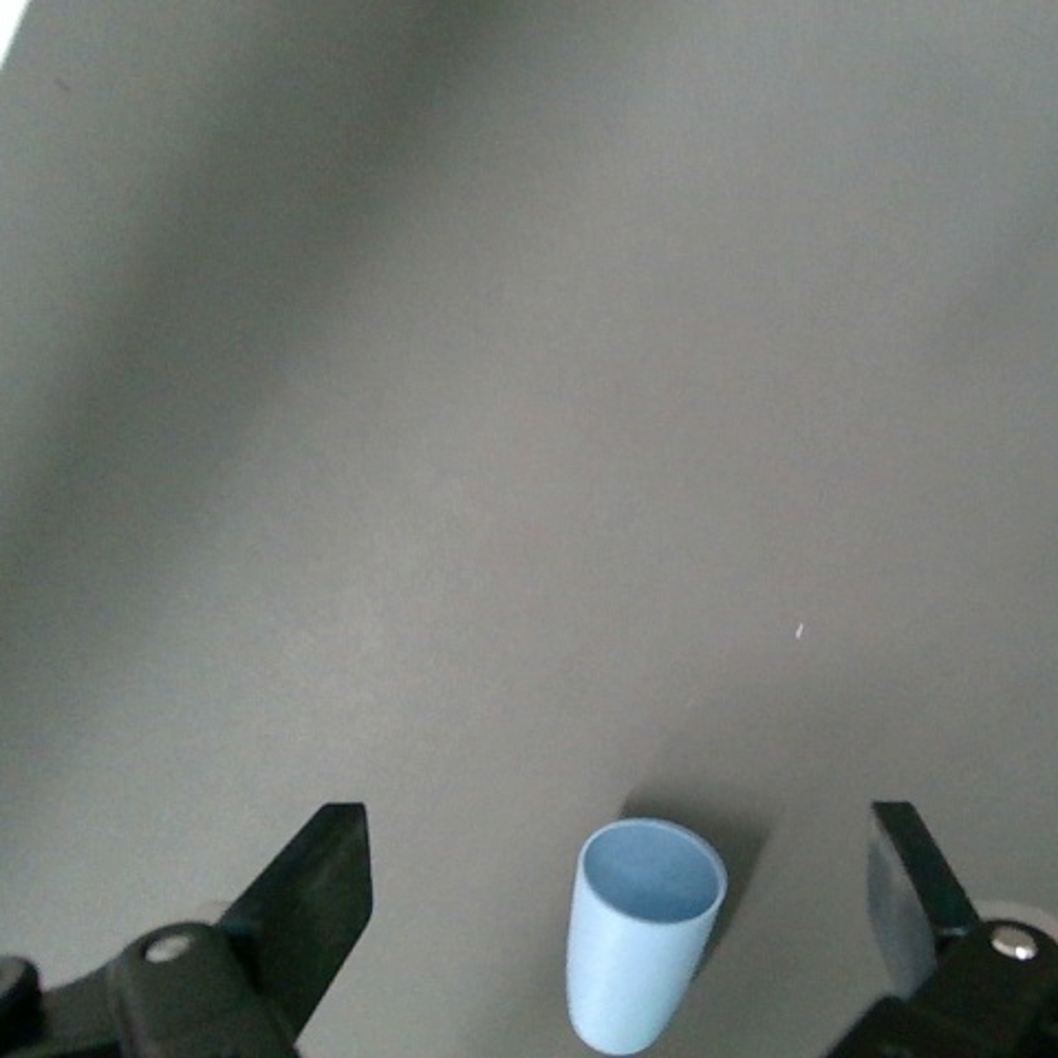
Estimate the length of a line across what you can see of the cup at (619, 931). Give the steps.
True size ≈ 6.6 cm
Endpoints: (570, 915), (702, 959)
Apparent size = √((702 − 570)² + (959 − 915)²) = 139 px
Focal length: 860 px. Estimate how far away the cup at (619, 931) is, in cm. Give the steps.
Depth = focal length × true size / apparent size = 860 × 6.6 / 139 = 40.8 cm
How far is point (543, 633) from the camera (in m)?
0.463
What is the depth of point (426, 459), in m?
0.447
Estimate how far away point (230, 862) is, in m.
0.513
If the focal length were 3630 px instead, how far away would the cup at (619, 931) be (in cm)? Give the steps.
Depth = focal length × true size / apparent size = 3630 × 6.6 / 139 = 172.4 cm
